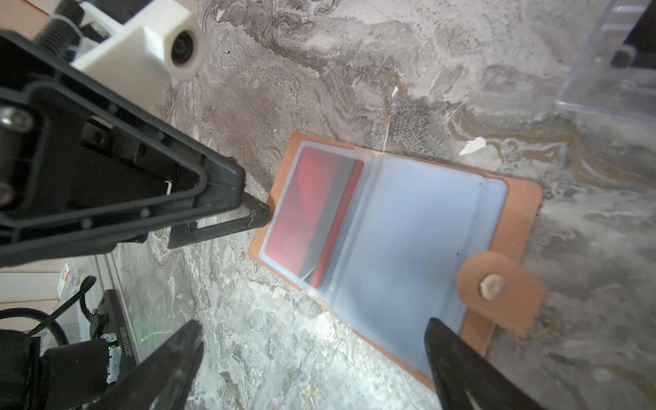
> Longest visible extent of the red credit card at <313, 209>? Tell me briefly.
The longest visible dimension of the red credit card at <313, 209> is 85 mm.
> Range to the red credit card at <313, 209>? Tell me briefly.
The red credit card at <313, 209> is at a depth of 164 mm.
